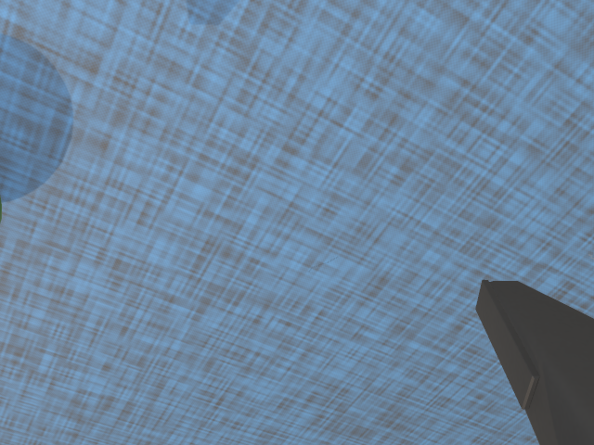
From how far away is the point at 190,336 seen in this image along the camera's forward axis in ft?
0.592

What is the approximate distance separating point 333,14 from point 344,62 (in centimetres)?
1.2

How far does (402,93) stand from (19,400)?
17.4cm

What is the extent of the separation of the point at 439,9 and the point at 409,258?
2.88 inches

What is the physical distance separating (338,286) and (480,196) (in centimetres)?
5.2

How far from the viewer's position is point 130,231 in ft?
0.512

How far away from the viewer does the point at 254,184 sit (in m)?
0.149

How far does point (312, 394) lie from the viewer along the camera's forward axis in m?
0.199

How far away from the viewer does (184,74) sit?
0.430ft

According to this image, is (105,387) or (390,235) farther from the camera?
(105,387)

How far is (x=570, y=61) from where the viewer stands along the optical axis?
0.132 metres

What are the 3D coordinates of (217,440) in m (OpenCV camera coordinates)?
(-0.032, 0.088, 0.213)

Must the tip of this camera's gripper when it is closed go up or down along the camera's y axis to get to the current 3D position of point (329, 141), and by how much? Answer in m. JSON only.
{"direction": "up", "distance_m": 0.035}

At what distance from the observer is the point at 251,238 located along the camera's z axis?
0.521 ft

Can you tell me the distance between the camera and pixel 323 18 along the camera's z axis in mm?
125

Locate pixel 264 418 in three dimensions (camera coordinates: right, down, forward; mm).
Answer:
(-13, 76, 206)

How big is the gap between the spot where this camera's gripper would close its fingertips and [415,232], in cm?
8.0

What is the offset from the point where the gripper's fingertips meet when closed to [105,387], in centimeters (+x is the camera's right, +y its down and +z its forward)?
(-5.9, 4.8, 9.8)

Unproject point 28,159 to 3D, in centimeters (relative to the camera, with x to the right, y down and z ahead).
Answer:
(-7.2, -1.7, 14.3)

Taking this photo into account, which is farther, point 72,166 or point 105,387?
point 105,387

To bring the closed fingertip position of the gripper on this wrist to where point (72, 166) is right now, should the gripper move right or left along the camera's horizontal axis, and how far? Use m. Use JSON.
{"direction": "left", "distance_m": 0.050}

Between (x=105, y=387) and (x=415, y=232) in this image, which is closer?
(x=415, y=232)

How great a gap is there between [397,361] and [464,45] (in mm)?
111

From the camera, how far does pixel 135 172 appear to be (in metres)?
0.146
